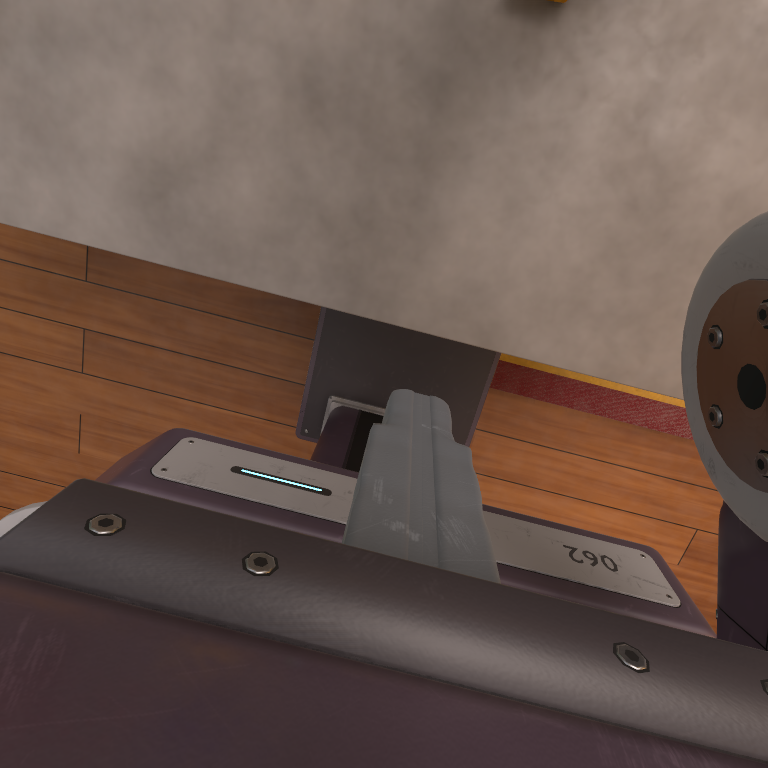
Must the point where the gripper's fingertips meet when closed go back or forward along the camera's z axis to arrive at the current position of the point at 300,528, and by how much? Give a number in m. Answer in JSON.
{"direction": "forward", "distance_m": 0.101}

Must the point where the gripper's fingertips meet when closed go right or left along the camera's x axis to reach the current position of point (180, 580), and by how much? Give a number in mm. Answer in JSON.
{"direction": "left", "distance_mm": 35}

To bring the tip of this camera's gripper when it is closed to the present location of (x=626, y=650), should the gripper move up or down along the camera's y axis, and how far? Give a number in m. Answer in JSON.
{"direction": "down", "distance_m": 0.021}

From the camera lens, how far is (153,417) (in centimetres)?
143.4

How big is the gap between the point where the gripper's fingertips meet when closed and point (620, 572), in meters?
0.220

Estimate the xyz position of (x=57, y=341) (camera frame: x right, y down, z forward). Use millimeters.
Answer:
(-893, -116, 1376)

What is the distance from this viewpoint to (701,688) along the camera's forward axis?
0.211ft

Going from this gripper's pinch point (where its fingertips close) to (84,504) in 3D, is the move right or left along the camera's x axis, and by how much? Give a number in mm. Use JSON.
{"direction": "left", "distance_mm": 51}

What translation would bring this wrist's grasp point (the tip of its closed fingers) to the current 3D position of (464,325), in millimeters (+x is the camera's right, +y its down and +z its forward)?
(71, -74, 325)

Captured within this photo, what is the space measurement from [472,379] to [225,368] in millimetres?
687

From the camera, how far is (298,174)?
0.473 m

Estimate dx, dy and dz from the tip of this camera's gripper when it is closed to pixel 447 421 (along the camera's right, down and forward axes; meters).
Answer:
(0.010, -0.002, -0.023)

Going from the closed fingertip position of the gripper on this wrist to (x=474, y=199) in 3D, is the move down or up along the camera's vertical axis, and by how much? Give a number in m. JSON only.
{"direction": "up", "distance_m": 0.187}

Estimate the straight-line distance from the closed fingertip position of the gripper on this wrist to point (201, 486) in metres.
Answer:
0.168

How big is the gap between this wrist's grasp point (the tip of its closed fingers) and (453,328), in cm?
34.0

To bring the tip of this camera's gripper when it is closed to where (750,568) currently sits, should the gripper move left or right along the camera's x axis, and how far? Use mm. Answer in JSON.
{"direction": "right", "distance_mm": 104}

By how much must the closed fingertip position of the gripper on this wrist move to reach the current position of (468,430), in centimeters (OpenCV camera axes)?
(17.8, 8.9, 93.5)

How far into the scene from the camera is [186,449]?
32.7cm

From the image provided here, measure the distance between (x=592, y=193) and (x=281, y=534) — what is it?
482 mm

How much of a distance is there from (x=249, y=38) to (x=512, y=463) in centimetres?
120.0
